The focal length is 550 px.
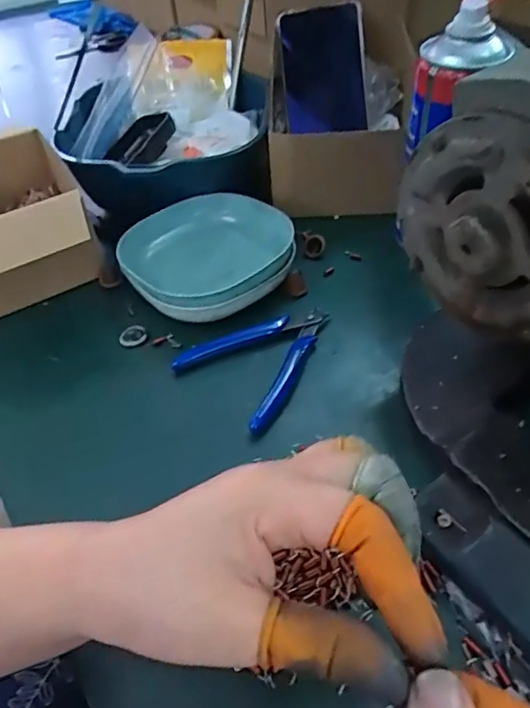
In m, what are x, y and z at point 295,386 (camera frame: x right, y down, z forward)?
(0.021, 0.022, 0.384)

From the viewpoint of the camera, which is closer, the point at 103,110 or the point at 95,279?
the point at 95,279

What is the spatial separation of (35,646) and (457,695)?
159 millimetres

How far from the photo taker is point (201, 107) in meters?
0.57

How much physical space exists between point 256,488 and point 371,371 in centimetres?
21.2

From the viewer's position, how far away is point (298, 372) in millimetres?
392

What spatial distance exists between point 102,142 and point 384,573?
0.51 meters

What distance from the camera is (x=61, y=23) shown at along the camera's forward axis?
92.4cm

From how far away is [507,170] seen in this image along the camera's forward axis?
26.9 cm

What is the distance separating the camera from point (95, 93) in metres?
0.56

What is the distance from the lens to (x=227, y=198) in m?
0.48

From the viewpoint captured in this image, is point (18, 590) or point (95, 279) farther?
point (95, 279)

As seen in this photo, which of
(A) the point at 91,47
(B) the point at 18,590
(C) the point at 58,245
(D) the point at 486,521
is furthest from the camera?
(A) the point at 91,47

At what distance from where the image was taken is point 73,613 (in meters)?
0.20

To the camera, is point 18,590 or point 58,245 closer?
point 18,590

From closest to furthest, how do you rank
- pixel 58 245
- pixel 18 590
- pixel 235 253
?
pixel 18 590 < pixel 58 245 < pixel 235 253

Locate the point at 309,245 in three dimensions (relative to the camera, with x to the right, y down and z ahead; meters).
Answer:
(0.039, -0.093, 0.478)

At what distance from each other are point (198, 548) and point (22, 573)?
0.248ft

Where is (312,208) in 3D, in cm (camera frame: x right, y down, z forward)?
(4.3, -13.3, 50.7)

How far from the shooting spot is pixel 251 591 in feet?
0.60

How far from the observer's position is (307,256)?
47.8cm

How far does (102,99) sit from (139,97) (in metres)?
0.04
